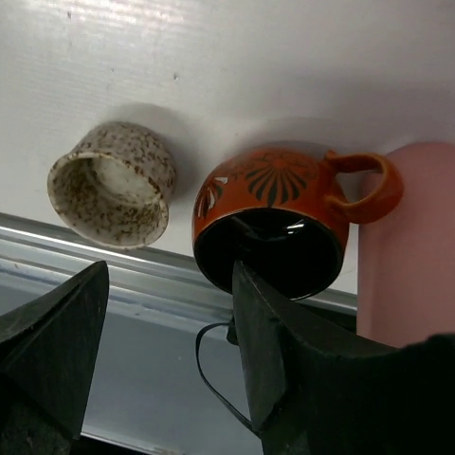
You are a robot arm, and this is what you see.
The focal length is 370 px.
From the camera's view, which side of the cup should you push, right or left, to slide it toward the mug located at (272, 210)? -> left
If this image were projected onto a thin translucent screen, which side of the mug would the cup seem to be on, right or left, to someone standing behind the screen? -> right
